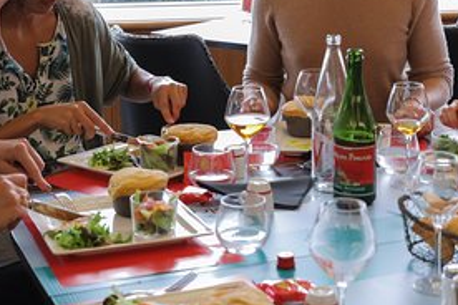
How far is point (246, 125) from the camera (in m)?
2.477
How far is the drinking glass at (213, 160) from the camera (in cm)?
233.8
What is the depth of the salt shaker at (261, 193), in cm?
200.0
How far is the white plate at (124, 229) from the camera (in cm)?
206.4
